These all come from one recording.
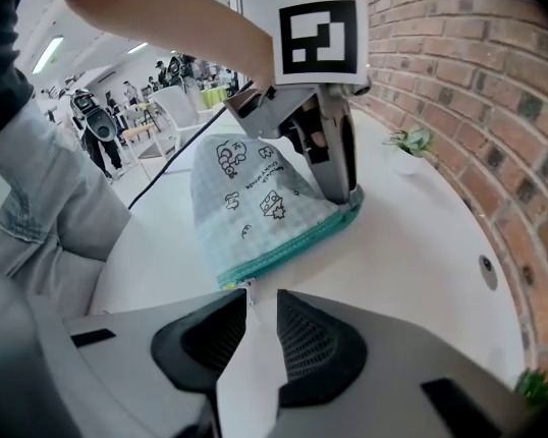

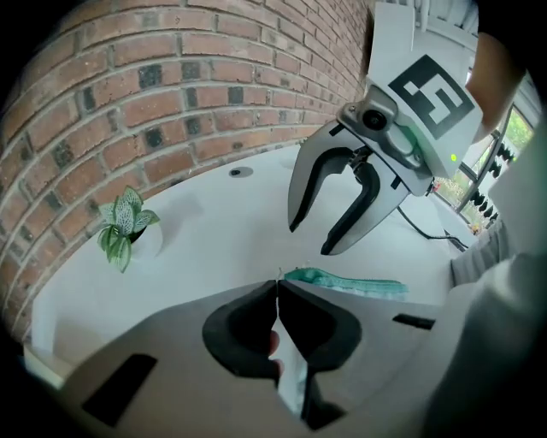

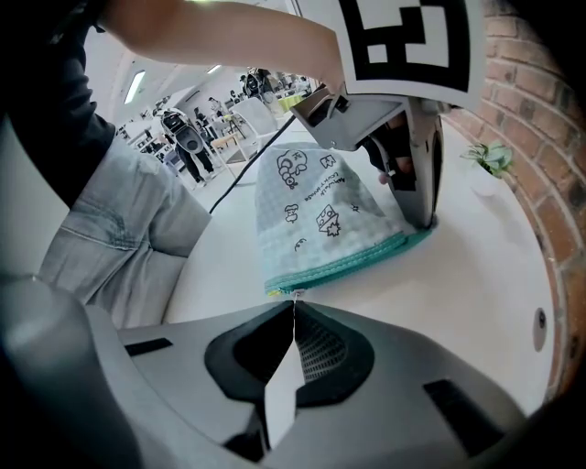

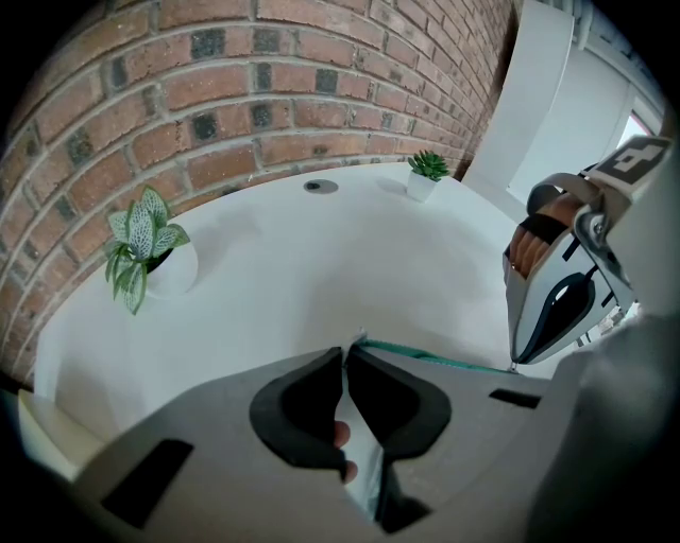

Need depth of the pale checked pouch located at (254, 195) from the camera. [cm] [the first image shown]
Approx. 16.4 centimetres.
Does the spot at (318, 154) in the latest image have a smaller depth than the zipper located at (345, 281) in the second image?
No.
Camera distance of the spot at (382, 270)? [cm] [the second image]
Approx. 14.2 centimetres.
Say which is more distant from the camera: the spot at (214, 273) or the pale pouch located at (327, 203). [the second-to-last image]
The spot at (214, 273).
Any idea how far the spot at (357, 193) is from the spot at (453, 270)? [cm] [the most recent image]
Approx. 18.8 centimetres.
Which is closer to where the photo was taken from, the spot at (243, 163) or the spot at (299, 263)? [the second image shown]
The spot at (299, 263).
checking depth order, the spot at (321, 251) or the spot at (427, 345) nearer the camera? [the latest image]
The spot at (427, 345).
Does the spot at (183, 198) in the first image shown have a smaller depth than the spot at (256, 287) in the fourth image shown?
No.
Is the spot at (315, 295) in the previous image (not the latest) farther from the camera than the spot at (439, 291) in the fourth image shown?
No.
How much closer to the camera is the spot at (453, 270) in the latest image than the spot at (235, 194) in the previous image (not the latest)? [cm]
8.6 centimetres.
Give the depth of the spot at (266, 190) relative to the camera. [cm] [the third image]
Approx. 16.5 centimetres.
